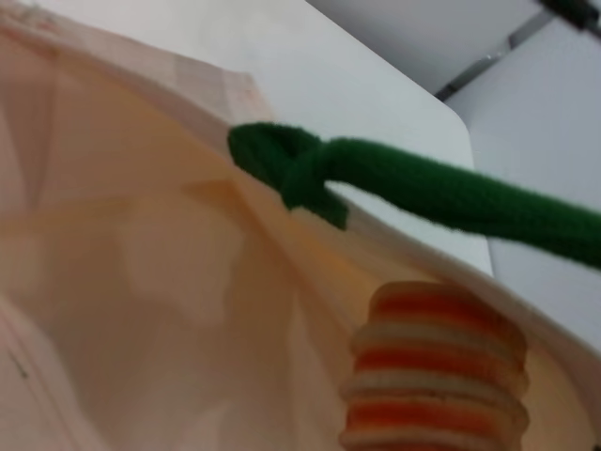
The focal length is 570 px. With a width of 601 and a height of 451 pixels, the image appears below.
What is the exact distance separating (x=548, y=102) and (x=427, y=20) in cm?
16.8

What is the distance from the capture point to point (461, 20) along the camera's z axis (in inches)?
26.38

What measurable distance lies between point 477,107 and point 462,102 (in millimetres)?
33

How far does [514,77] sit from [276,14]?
310 mm

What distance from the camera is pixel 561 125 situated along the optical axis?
0.606 metres

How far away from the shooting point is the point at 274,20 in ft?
1.773

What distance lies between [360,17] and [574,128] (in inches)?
10.53

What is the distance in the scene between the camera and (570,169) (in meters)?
0.580

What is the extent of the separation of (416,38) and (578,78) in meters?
0.191

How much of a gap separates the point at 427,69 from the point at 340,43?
0.597 ft

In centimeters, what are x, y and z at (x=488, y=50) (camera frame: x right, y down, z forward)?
(22.4, -21.8, 70.8)

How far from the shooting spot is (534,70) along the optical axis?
661 millimetres

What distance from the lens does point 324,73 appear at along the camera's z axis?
55.3cm

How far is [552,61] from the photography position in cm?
64.3

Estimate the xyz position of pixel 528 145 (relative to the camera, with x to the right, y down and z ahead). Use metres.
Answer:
(0.245, -0.091, 0.635)

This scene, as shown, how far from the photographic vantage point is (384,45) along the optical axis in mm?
701

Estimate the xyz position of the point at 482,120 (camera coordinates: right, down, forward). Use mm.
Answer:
(216, -131, 706)

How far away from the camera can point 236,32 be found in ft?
1.623
